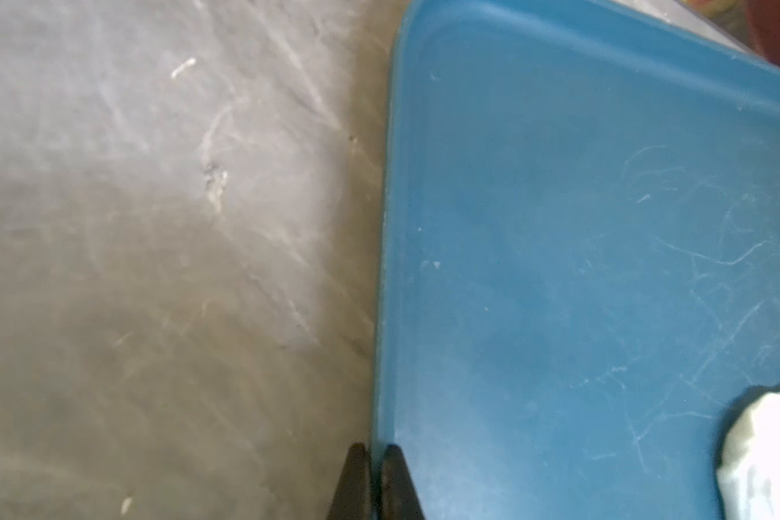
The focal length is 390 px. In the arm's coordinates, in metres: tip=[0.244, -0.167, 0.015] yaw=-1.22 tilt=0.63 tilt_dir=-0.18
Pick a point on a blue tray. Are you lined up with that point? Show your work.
Blue tray: at (652, 215)
Going straight down, the gripper lands at: (355, 446)
Gap right in the image ≈ 0.114 m
Gap up in the image ≈ 0.062 m
Image right, in the arm's axes = (cos(yaw), sin(yaw)) = (cos(-1.22), sin(-1.22)) = (0.344, -0.939)
Image up, in the arm's axes = (-sin(yaw), cos(yaw)) = (0.939, 0.344)
Move = gap right × image right + gap up × image up = 0.114 × (0.344, -0.939) + 0.062 × (0.939, 0.344) = (0.097, -0.086) m
Goal = tip + move = (0.244, -0.167) + (0.097, -0.086) = (0.341, -0.253) m
Distance to move = √(0.097² + (-0.086)²) = 0.130 m
Lined up (within 0.02 m)? 0.130 ≥ 0.02, so no
